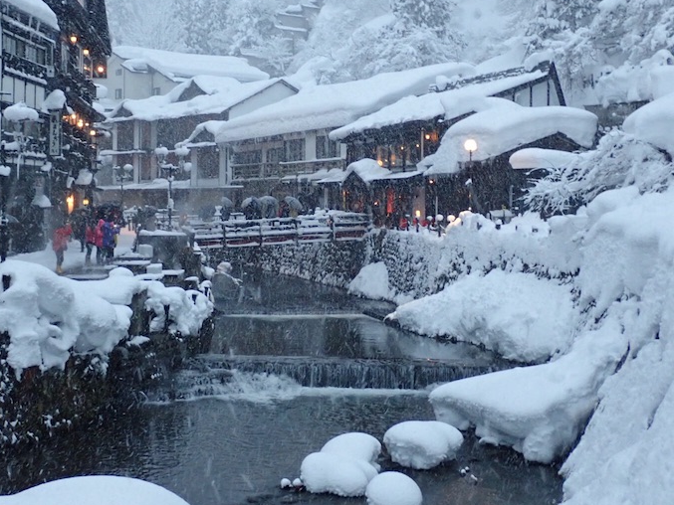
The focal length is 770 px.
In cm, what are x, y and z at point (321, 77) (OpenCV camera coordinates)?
(-127, -1405, 6056)

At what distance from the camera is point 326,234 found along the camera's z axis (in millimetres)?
36236

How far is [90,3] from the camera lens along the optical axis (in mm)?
39262

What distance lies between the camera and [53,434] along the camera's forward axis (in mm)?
14947

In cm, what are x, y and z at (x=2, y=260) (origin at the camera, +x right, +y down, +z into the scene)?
(-751, 19, 1697)

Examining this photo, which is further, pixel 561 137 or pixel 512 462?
pixel 561 137

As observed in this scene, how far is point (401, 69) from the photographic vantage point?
176 feet

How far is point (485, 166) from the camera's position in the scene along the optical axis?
103 feet

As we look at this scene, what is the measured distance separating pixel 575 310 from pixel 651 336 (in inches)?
343

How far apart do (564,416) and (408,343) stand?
9823mm

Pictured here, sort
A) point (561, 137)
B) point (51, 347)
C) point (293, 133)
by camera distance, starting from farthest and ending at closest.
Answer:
1. point (293, 133)
2. point (561, 137)
3. point (51, 347)

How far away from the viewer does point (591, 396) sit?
13830 mm

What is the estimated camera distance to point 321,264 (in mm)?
37284

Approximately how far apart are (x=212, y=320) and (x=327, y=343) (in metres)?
3.92

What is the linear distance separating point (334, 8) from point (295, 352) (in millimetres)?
60231

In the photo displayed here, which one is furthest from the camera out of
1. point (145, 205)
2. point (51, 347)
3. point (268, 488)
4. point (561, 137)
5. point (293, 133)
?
point (145, 205)

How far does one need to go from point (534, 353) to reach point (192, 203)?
3686 centimetres

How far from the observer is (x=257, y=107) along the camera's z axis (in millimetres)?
55569

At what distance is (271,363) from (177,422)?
3.49m

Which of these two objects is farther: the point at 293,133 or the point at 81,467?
the point at 293,133

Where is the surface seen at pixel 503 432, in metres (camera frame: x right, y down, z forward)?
(3.05, 3.32, 14.48)

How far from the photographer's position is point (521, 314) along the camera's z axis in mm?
21838

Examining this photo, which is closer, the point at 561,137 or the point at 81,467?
the point at 81,467
